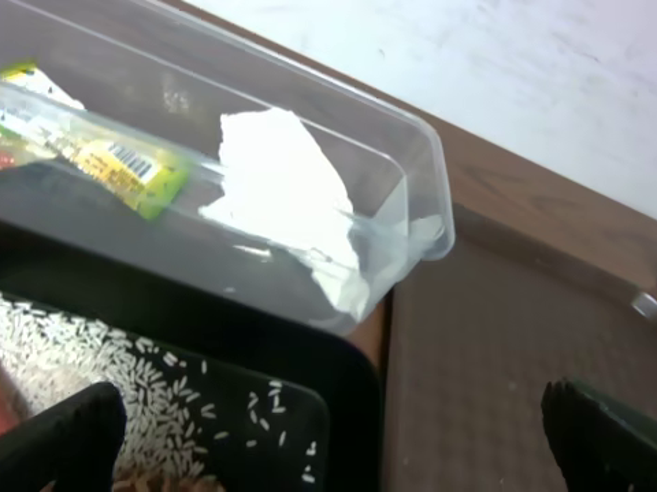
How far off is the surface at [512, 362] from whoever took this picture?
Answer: 12.3 inches
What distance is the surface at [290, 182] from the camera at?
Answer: 12.1 inches
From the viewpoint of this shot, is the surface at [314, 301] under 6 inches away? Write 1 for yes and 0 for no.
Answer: 0
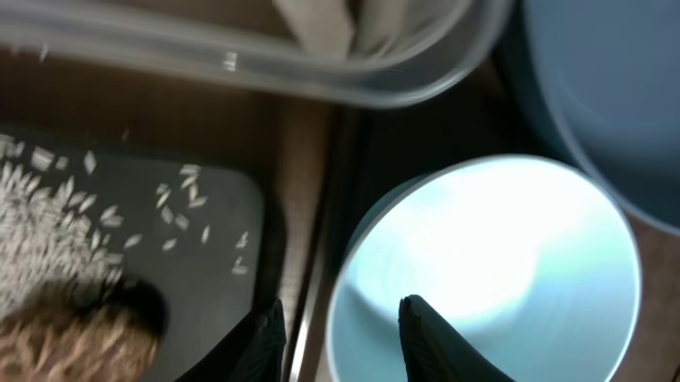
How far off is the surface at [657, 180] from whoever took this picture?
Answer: 6.3 inches
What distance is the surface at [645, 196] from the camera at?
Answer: 5.7 inches
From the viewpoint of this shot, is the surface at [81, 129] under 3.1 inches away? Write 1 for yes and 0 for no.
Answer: 0
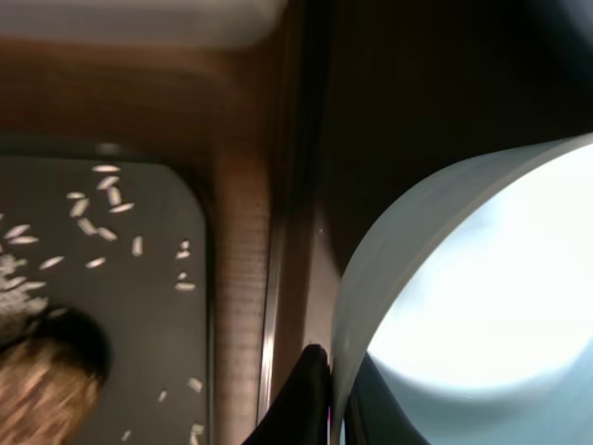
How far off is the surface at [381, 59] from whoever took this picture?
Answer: 5.3 inches
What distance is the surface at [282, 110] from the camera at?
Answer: 5.4 inches
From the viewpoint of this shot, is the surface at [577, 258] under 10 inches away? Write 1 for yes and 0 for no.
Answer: 1
